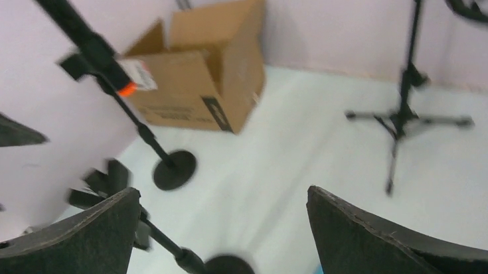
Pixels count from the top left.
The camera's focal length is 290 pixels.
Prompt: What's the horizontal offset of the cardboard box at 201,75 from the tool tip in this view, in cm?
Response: Around 4.3 cm to the left.

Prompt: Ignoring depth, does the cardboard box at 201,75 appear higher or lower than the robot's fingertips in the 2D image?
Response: In the 2D image, the cardboard box at 201,75 appears higher than the robot's fingertips.

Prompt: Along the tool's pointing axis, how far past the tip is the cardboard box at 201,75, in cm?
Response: About 38.3 cm along the axis.

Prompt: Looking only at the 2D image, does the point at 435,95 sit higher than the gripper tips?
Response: Yes.

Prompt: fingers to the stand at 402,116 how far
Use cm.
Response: approx 42.2 cm

